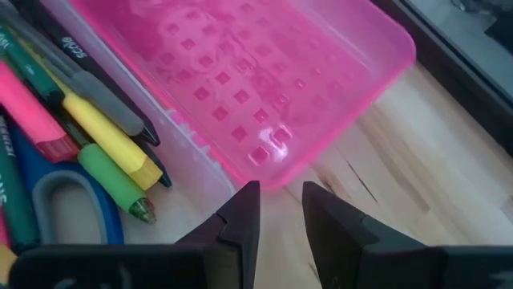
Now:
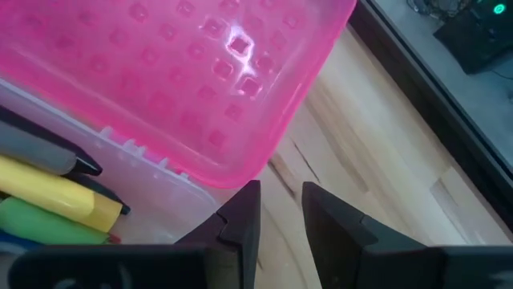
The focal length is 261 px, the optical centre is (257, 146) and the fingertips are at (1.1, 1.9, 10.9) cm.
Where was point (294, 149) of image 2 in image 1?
[349, 169]
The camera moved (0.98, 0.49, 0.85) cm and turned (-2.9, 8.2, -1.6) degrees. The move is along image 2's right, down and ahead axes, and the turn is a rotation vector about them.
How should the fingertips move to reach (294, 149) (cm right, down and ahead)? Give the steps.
In image 1: (349, 169)
Lens distortion: small
With the camera's turn undone = (349, 169) rotated by (2.9, -8.2, 1.6) degrees = (308, 157)
Shift in x = 308 − 294 = 14 px
Pixels from centre = 308 − 257 = 51 px
Depth = (focal length × move right − pixels from centre × move ahead) ÷ shift = (261 × 0.98 − 51 × 0.85) ÷ 14 = (255.78 − 43.35) ÷ 14 = 212.43 ÷ 14 = 15.2 cm
Right of the camera = (x − centre x) × depth ÷ focal length = (294 − 257) × 15.2 ÷ 261 = 2.2 cm
Down from the camera = (y − centre y) × depth ÷ focal length = (149 − 146) × 15.2 ÷ 261 = 0.2 cm
From the fingertips = (right, down, depth) − fingertips = (2.2, 0.2, 15.2) − (1.1, 1.9, 10.9) = (1.1, -1.7, 4.3) cm
Between the fingers? no
